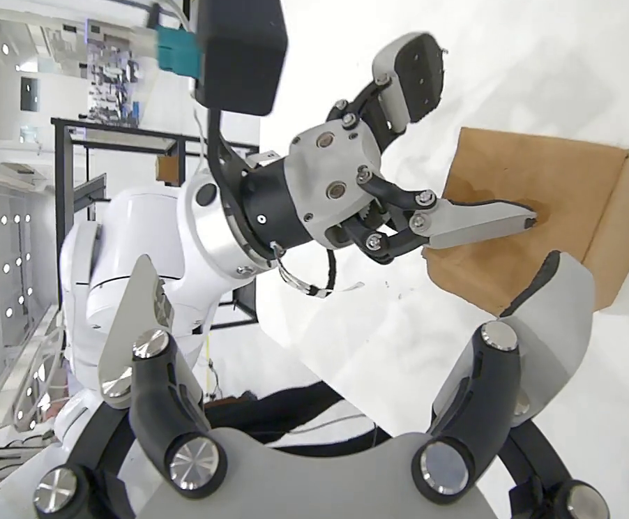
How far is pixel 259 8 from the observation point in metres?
0.116

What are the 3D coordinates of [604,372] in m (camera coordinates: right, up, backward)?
(0.175, -0.070, -0.192)

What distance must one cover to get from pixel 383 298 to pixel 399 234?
0.672ft

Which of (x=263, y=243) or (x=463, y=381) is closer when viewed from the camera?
(x=463, y=381)

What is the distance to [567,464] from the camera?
214mm

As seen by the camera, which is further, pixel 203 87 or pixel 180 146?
pixel 180 146

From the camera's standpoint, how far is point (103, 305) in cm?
21.5

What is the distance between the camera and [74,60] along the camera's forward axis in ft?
13.244

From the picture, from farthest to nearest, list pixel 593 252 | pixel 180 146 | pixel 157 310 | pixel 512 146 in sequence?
pixel 180 146
pixel 512 146
pixel 593 252
pixel 157 310

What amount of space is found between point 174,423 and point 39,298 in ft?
22.358

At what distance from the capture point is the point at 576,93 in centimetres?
19.0

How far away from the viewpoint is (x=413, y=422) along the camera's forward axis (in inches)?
13.30

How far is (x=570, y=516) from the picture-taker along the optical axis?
62 millimetres

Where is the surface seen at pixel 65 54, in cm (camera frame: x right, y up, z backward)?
(-308.0, 250.5, -397.4)

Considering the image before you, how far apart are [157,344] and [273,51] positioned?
0.328 feet

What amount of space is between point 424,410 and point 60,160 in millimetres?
1318

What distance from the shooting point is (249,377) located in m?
2.690

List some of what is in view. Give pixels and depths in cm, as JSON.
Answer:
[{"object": "carton", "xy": [535, 185], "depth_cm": 14.6}]
